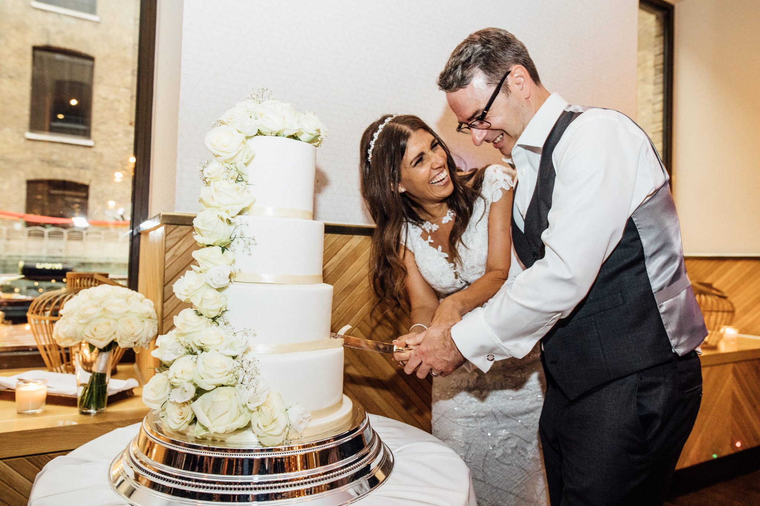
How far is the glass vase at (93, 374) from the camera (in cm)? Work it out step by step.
Endpoints: (88, 343), (81, 413)
Physical size ≈ 30.5 cm
Size in the image = √((88 − 81)² + (413 − 343)²) = 70 px
Focal length ≈ 500 px
Depth = focal length × physical size / size in the image = 500 × 30.5 / 70 = 217.9 cm
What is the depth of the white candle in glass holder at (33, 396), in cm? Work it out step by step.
Endpoints: (30, 379), (30, 414)
Physical size ≈ 14.6 cm
Size in the image = 414 − 379 = 35 px
Depth = focal length × physical size / size in the image = 500 × 14.6 / 35 = 208.6 cm
